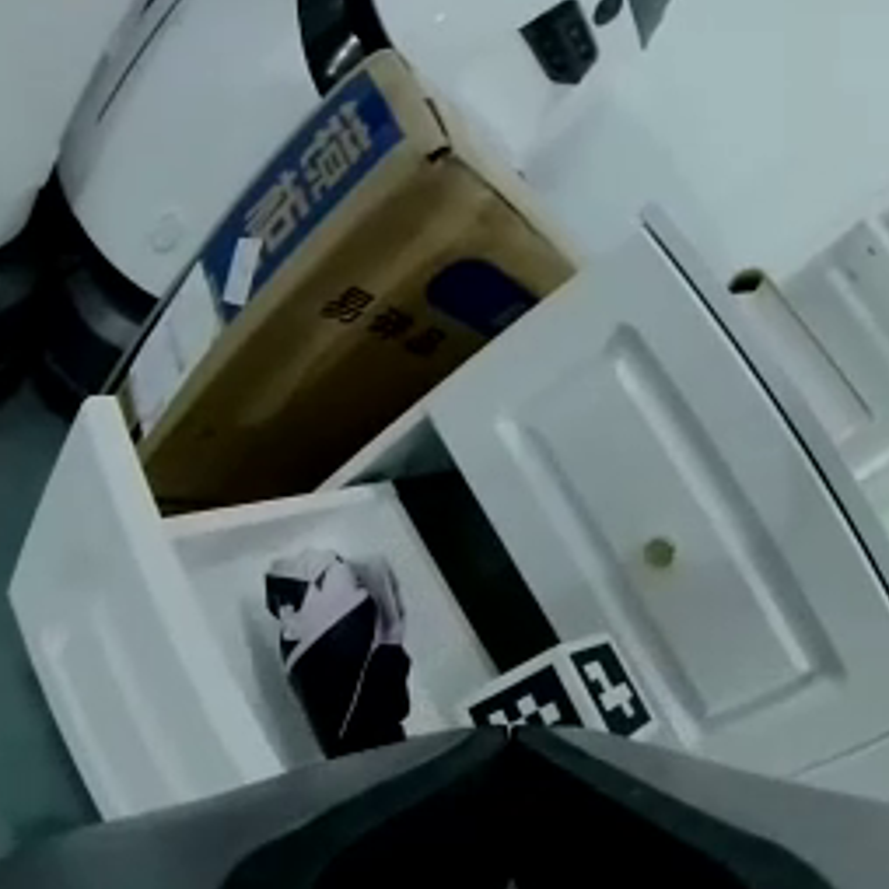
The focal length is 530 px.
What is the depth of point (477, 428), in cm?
41.8
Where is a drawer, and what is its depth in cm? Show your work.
Position in the image: (663, 512)
Endpoints: (557, 624), (811, 456)
Apparent size = sqrt((811 - 557)**2 + (624 - 456)**2) = 305 px
Physical size ~ 22.1 cm
Distance = focal length * physical size / apparent size = 530 * 22.1 / 305 = 38.4 cm
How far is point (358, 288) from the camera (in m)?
0.45
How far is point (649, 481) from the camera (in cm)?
36.6
